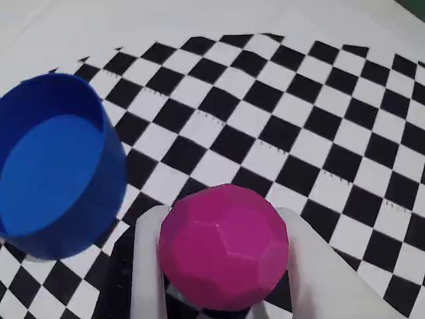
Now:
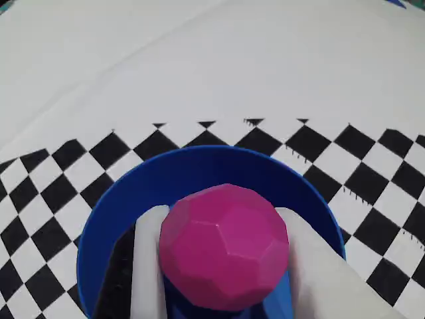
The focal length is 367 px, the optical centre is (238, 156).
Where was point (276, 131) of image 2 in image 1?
[99, 61]
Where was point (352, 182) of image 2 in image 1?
[154, 82]
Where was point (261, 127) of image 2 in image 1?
[89, 62]
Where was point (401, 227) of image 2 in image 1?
[197, 109]
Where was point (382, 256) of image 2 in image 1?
[179, 134]
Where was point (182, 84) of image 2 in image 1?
[42, 48]
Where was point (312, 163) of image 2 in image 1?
[122, 76]
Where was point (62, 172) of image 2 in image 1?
out of view
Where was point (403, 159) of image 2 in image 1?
[204, 57]
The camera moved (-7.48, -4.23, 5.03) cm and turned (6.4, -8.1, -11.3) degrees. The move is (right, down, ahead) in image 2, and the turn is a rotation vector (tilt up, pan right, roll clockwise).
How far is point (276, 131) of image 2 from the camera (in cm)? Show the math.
In image 1: (99, 61)
Lens distortion: too large to triangulate
Estimated depth ≈ 20.6 cm
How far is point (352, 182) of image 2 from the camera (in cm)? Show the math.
In image 1: (154, 82)
Lens distortion: too large to triangulate
Estimated depth ≈ 18.6 cm
